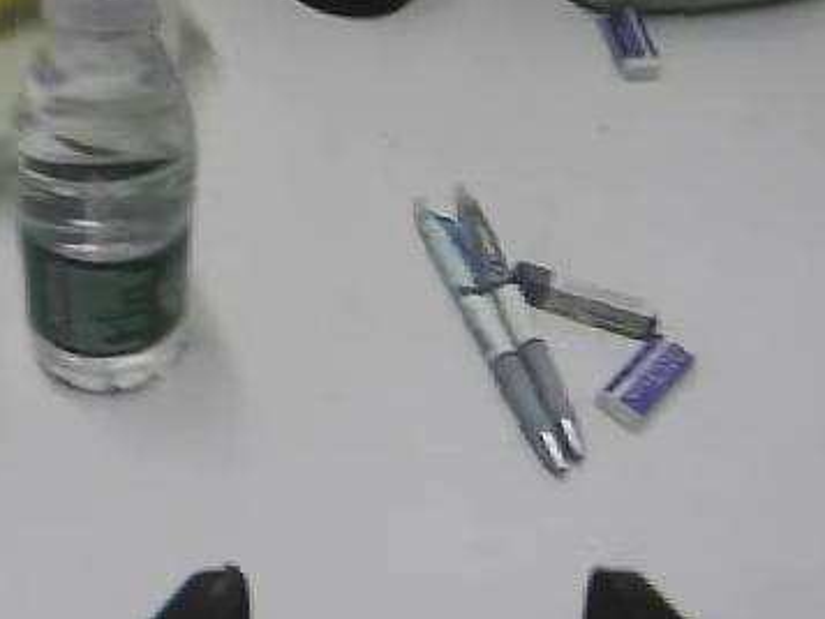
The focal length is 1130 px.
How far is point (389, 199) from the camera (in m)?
0.509
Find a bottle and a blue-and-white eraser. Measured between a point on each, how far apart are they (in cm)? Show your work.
Bottle: pixel (107, 158), depth ≈ 33.3 cm
Blue-and-white eraser: pixel (662, 363), depth ≈ 46.4 cm
Gap in the image plane ≈ 20.3 cm
Depth gap = 46.4 − 33.3 = 13.1 cm
Total distance = √(gap in the image plane² + depth gap²) = √(20.3² + 13.1²) = 24.2 cm
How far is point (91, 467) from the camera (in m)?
0.402
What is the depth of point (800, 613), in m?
0.415
